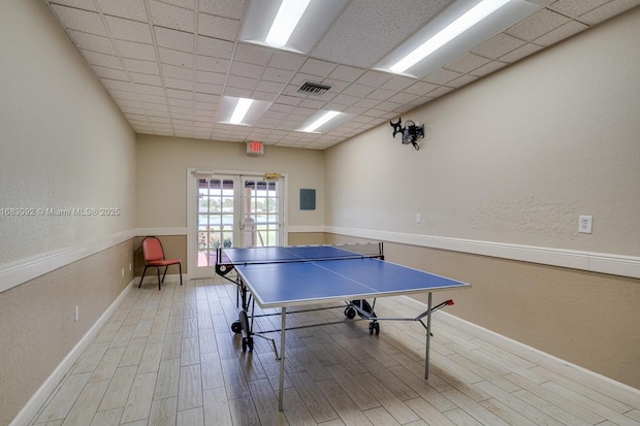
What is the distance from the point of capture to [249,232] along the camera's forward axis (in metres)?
6.10

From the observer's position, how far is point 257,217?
20.2 ft

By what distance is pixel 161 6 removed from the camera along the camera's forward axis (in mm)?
1974

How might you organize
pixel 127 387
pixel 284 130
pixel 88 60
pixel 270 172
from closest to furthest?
1. pixel 127 387
2. pixel 88 60
3. pixel 284 130
4. pixel 270 172

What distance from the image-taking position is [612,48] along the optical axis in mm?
2116

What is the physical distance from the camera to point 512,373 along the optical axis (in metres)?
2.37

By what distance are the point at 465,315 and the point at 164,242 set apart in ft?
16.2

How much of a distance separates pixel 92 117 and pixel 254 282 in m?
2.38

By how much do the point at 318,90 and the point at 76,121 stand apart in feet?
7.43

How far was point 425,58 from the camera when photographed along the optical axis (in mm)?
2686

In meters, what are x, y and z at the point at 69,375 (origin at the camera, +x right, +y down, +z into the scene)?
(-1.89, 1.23, 2.26)

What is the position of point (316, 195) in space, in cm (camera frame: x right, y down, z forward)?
(-8, -39, 660)

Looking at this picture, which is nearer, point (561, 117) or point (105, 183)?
point (561, 117)

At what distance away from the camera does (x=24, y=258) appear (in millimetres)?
1758

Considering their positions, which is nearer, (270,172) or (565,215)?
(565,215)

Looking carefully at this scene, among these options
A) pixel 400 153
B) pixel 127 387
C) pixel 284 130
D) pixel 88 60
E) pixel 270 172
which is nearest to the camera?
pixel 127 387

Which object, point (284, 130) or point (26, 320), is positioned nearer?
point (26, 320)

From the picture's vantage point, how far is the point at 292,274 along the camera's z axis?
7.93ft

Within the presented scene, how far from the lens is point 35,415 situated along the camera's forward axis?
181 centimetres

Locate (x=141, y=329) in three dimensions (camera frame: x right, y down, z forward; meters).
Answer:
(-1.89, 1.24, 3.19)

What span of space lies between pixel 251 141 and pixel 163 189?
1803 mm

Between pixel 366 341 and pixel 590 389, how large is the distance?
1.67 meters

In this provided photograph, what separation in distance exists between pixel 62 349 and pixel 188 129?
141 inches
